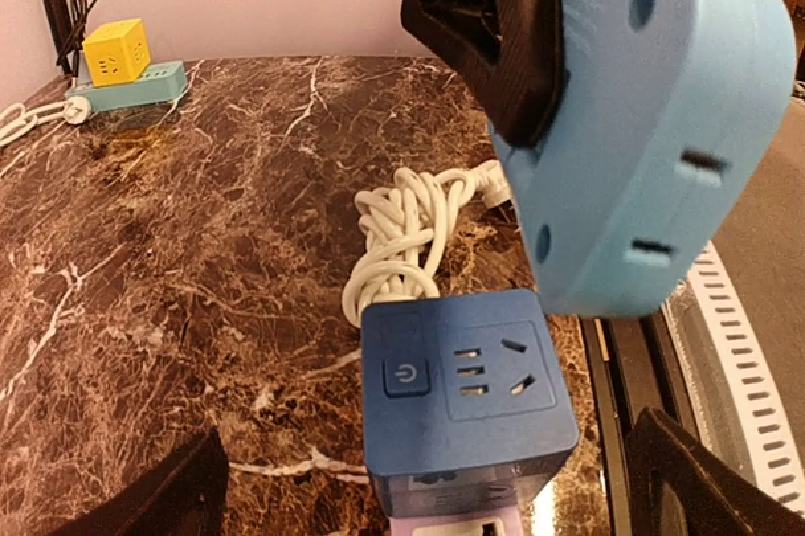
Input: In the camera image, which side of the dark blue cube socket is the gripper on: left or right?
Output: Left
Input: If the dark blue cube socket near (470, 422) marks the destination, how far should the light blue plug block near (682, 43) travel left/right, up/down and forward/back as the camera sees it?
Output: Left 9 millimeters, then down 72 millimeters, then forward 78 millimeters
